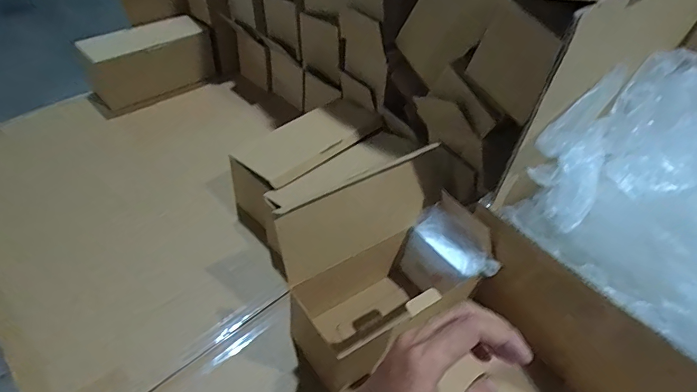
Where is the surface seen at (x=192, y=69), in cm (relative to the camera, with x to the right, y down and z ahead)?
(-30.3, -24.6, 81.0)

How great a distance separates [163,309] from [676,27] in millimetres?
672

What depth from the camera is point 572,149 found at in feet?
1.392

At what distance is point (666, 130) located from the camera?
43.9 cm

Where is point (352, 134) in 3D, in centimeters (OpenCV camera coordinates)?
(0.6, -8.7, 59.7)

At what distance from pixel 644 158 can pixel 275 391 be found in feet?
1.476

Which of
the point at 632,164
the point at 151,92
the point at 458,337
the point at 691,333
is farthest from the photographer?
the point at 151,92

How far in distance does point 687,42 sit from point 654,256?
0.281 meters

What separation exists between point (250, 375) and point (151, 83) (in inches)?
22.00

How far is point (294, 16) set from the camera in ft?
2.209

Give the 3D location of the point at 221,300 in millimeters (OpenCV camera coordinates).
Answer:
(-156, 128, 516)

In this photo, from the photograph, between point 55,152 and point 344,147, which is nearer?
point 344,147

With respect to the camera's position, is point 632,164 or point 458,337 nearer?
point 458,337

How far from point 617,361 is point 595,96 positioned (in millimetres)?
260

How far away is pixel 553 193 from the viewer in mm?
446

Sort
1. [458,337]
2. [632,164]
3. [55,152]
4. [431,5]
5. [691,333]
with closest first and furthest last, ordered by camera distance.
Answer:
[458,337], [691,333], [632,164], [431,5], [55,152]

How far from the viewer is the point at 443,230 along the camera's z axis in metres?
0.502

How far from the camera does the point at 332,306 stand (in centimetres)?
52.3

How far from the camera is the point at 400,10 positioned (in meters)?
0.539

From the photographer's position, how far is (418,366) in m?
0.286

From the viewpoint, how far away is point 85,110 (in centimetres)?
72.9

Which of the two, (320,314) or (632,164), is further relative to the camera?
(320,314)

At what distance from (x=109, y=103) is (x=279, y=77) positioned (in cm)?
30.7
